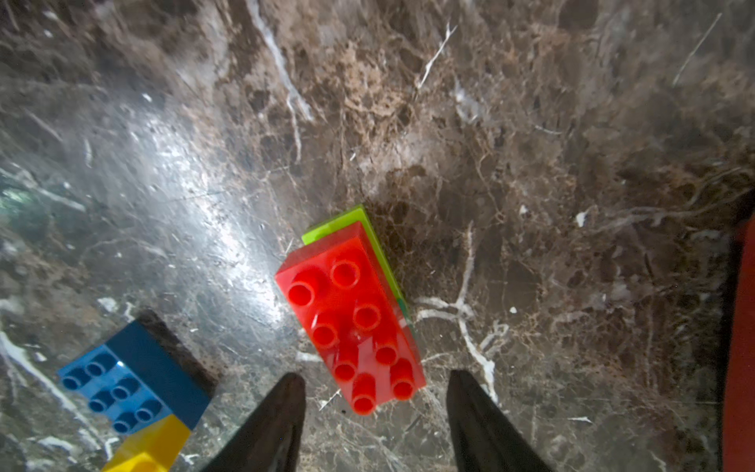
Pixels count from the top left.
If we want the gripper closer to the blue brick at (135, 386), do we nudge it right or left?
left
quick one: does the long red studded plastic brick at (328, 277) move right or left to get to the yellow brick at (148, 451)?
left
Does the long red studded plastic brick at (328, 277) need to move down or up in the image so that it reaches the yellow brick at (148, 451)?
down
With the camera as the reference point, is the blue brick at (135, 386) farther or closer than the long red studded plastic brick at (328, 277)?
farther
